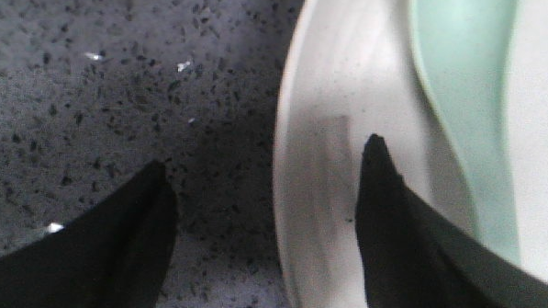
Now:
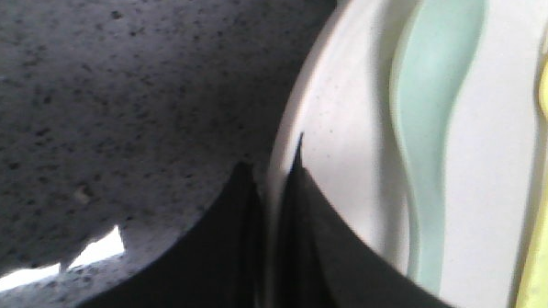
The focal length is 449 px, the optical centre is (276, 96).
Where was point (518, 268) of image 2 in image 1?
out of view
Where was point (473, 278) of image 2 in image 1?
out of view
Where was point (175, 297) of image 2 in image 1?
on the gripper
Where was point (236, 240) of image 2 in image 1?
on the gripper
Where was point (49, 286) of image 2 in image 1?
out of view
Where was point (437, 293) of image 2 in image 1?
out of view
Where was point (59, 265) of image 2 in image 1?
out of view
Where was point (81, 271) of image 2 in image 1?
out of view
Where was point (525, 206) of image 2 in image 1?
out of view
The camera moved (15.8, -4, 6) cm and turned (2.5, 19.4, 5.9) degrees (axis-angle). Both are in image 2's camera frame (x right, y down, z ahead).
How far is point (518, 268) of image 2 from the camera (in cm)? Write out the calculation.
In image 1: out of view, so can't triangulate
Depth ≈ 20.8 cm
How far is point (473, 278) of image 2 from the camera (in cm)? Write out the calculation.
In image 1: out of view, so can't triangulate
Depth ≈ 19.3 cm
